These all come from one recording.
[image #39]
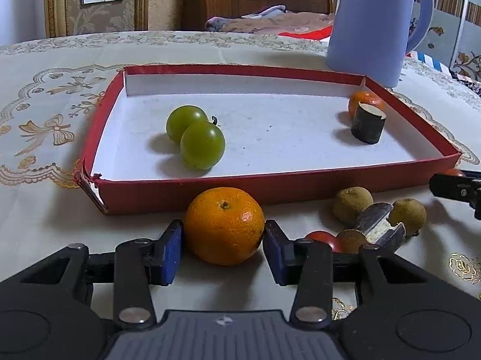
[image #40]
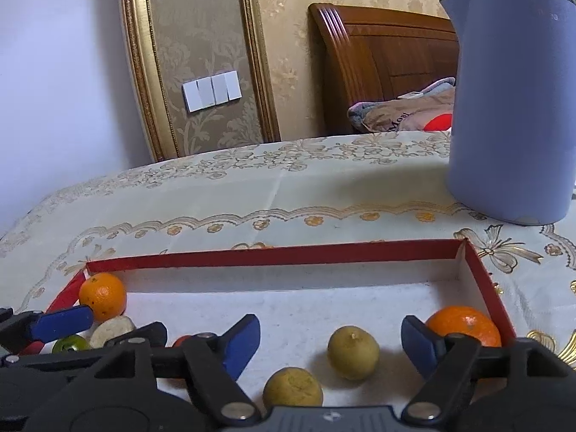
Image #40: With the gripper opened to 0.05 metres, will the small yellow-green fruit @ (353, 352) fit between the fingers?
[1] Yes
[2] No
[1]
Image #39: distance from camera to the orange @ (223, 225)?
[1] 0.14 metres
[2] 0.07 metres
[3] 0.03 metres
[1]
